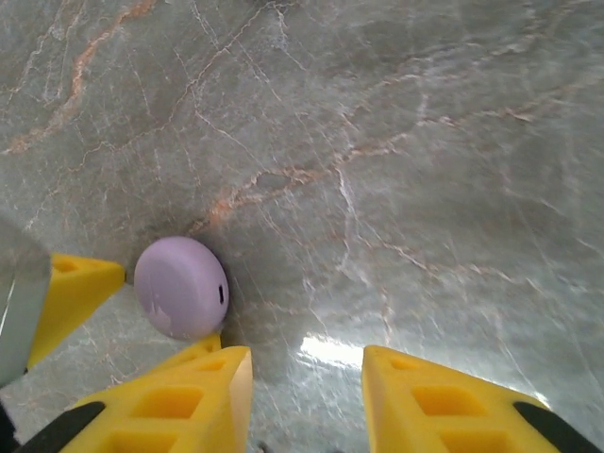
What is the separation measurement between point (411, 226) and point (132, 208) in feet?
0.477

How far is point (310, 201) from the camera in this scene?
0.477 feet

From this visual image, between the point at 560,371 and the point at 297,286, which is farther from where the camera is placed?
the point at 297,286

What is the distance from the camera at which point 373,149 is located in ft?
0.427

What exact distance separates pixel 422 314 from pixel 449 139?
0.062 m

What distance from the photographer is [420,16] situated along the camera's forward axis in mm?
115

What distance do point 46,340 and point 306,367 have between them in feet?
0.389

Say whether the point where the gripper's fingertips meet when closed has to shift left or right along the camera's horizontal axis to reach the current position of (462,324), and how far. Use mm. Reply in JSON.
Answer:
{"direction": "right", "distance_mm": 54}

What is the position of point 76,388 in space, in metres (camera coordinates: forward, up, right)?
(0.260, -0.118, -0.163)

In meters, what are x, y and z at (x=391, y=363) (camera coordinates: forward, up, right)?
(0.079, -0.030, 0.018)

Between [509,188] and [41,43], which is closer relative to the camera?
[509,188]

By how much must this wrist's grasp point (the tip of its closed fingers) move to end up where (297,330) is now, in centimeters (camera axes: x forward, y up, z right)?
(6.7, -1.2, -0.4)

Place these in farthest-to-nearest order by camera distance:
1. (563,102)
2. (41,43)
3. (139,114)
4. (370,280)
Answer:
(41,43)
(139,114)
(370,280)
(563,102)

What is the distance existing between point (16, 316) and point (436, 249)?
0.402 feet

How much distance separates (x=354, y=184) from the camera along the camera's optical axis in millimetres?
136

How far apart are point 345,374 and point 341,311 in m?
0.028

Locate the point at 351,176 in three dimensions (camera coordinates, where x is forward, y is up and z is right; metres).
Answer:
(0.136, 0.017, 0.017)

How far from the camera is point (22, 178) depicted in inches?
9.48

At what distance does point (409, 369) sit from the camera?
7.6 cm

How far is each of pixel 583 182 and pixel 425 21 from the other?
67mm

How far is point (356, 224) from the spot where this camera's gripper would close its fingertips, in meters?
0.060

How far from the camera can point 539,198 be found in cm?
11.0

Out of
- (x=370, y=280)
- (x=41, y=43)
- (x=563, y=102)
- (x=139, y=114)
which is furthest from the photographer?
(x=41, y=43)

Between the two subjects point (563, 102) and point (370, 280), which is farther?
point (370, 280)

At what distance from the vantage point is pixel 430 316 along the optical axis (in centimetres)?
13.2

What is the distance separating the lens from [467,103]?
0.114 metres

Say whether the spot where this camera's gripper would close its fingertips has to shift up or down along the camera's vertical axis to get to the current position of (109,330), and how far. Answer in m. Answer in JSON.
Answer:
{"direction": "down", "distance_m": 0.032}
